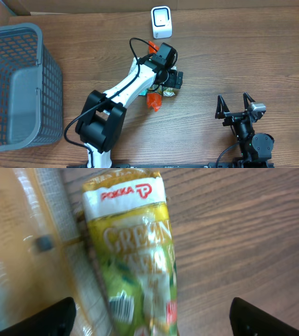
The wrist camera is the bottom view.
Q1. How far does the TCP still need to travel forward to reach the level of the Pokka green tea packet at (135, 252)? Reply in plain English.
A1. The forward offset of the Pokka green tea packet at (135, 252) from the gripper's fingertips along the gripper's axis is 0.013 m.

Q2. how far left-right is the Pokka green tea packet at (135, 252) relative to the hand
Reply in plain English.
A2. I need to move sideways to line up with the Pokka green tea packet at (135, 252), and the move is 0.008 m left.

